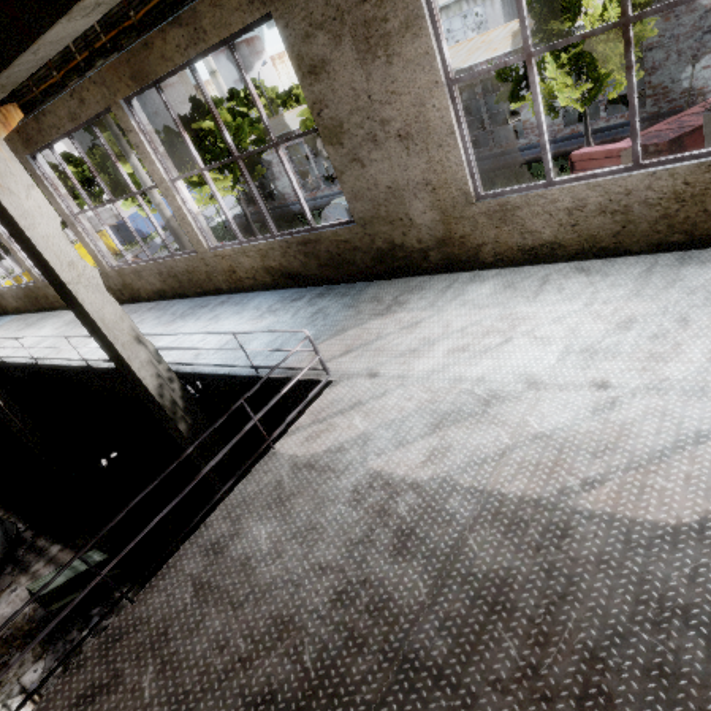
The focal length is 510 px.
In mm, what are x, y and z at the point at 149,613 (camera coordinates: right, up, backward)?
(-1633, -2077, -4007)

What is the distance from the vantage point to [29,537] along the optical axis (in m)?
14.1

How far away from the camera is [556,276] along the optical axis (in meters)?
6.04

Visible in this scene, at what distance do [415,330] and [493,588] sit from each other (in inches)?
148

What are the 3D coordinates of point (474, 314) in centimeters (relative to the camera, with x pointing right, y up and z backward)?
(144, 47, -605)

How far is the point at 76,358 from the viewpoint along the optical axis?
11163 millimetres

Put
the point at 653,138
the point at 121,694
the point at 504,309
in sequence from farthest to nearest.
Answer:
the point at 653,138 → the point at 504,309 → the point at 121,694

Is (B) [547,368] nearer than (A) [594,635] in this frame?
No

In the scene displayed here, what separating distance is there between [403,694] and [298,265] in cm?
737

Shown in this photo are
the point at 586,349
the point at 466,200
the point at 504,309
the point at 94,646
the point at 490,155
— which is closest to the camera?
the point at 94,646

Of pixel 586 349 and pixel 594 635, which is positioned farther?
pixel 586 349

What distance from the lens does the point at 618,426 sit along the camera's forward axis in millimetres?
3665

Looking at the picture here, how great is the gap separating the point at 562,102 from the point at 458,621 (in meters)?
20.7

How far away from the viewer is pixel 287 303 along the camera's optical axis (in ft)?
29.5

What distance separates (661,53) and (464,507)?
2562 cm

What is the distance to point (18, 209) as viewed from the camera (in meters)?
6.74

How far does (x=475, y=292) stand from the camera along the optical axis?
6528mm

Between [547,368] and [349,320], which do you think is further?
[349,320]

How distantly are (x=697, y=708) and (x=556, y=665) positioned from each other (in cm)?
65

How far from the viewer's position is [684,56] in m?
21.2

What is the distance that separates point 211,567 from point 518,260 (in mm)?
5088

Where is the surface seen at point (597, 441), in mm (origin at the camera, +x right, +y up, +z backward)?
(1837, -651, -3630)

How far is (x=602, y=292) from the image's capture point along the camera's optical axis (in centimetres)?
534
